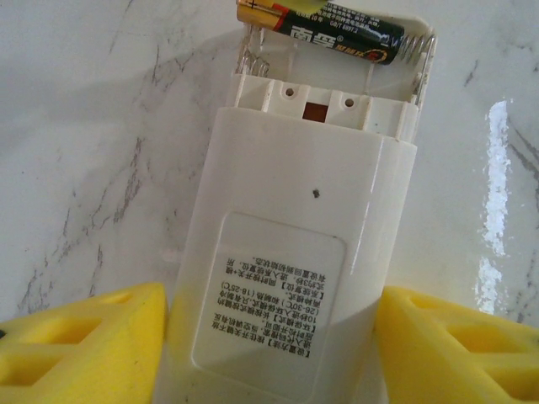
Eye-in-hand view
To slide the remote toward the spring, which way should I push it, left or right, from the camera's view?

Right

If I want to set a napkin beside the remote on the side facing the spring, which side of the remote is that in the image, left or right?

Right

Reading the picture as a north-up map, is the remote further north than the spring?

No

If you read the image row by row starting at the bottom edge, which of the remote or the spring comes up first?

The remote

